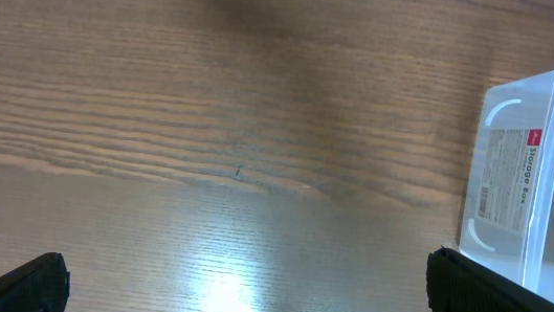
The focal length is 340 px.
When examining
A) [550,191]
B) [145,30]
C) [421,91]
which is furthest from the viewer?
[421,91]

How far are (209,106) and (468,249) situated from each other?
0.276 m

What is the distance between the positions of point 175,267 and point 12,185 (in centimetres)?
17.1

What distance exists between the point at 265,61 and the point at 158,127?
0.381 ft

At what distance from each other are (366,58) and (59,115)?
0.289 meters

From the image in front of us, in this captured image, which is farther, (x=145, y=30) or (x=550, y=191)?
(x=145, y=30)

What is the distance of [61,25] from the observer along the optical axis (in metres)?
0.295

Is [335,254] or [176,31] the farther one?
[335,254]

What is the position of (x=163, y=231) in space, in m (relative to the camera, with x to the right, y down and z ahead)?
(-0.107, 0.072, 0.317)

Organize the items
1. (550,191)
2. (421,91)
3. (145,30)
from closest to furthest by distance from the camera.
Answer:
(550,191)
(145,30)
(421,91)

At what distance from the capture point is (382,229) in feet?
1.091

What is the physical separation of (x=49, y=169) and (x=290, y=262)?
24.3cm

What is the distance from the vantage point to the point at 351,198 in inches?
12.90

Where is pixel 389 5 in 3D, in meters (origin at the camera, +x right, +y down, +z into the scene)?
(0.103, -0.139, 0.315)

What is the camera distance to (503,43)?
0.327 m

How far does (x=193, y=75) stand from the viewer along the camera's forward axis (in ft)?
1.010

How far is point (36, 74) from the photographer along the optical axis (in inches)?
11.70

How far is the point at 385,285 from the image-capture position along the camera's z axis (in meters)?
0.337

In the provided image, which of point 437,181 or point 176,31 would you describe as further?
point 437,181

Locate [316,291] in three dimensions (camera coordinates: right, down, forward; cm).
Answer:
(3.8, 13.1, 33.2)

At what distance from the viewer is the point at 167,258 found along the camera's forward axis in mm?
319

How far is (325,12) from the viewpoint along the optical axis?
31.2 cm

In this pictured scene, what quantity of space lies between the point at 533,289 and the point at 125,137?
1.113 feet
